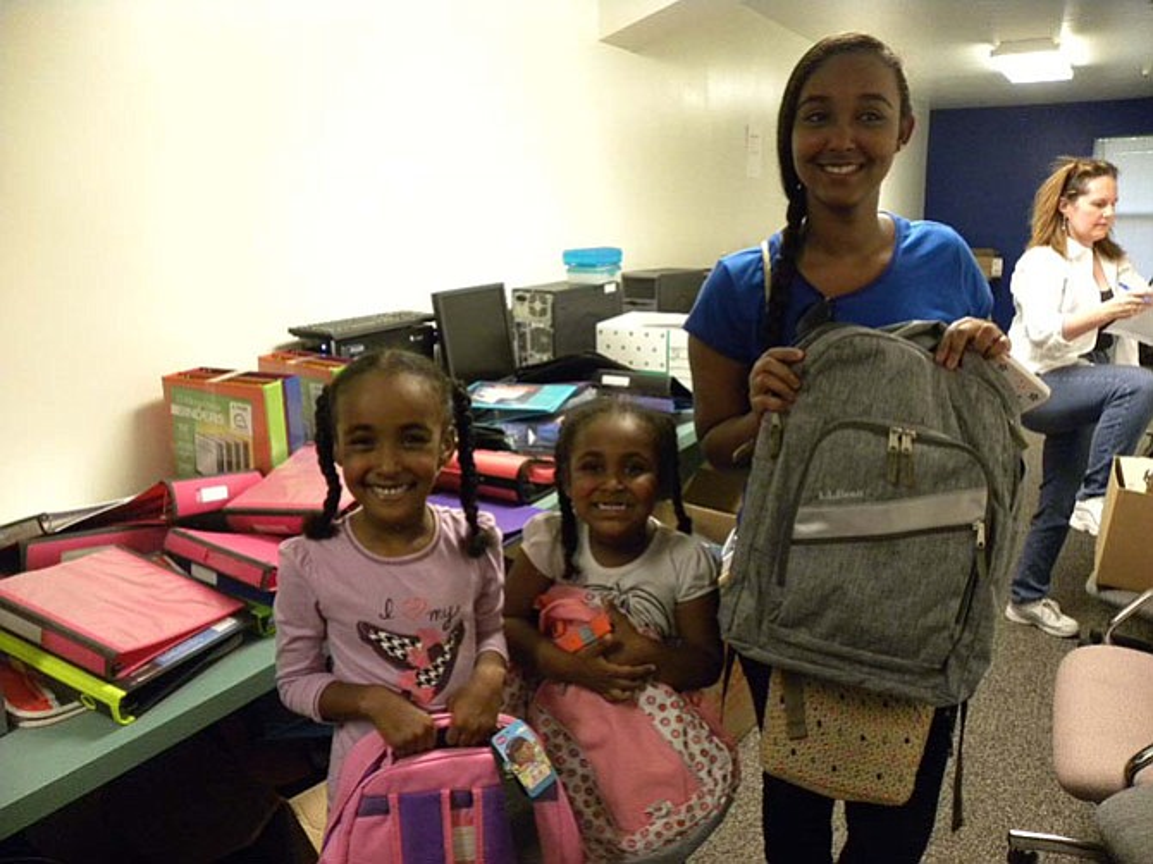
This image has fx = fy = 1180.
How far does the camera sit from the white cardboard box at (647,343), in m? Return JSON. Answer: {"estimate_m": 2.96}
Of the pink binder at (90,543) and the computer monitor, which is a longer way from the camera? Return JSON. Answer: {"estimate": "computer monitor"}
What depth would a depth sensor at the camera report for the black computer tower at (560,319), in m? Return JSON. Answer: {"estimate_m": 2.97}
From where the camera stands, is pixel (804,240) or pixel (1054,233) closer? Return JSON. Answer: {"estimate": "pixel (804,240)"}
